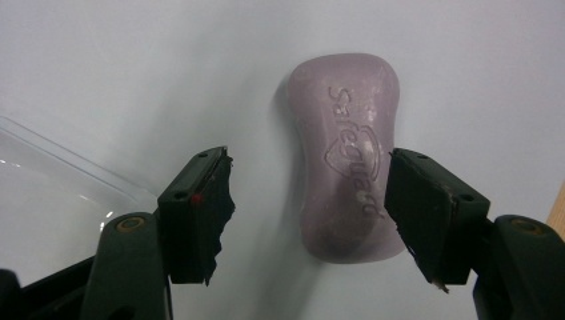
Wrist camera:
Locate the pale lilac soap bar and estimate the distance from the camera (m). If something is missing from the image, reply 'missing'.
(347, 160), 0.12 m
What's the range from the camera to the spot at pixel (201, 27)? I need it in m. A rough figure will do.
0.16 m
